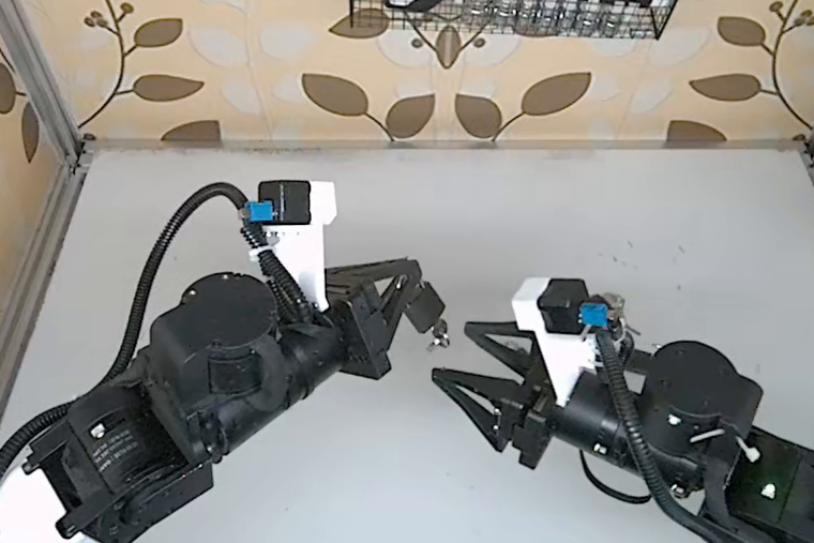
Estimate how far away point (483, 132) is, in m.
1.254
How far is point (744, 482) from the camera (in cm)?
53.6
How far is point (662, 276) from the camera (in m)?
1.091
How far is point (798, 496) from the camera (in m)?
0.521
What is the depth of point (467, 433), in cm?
62.0
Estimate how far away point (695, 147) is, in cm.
123.9
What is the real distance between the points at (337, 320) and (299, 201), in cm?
8.5
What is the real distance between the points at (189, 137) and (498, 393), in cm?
84.7
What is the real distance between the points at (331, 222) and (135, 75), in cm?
73.4
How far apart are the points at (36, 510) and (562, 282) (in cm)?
36.2
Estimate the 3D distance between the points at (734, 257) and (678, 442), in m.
0.651
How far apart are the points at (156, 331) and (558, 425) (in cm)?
30.8
